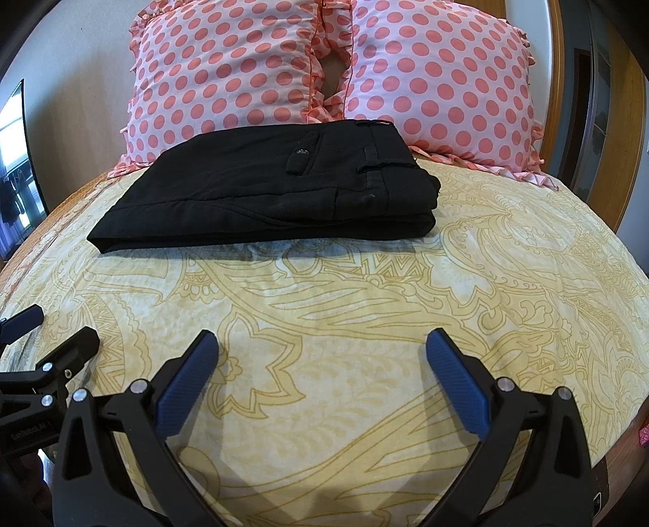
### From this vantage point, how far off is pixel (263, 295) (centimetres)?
13.6 cm

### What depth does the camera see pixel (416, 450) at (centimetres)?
7.3 cm

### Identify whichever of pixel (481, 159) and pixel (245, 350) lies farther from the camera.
Pixel (481, 159)

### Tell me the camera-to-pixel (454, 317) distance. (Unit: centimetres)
12.1 cm

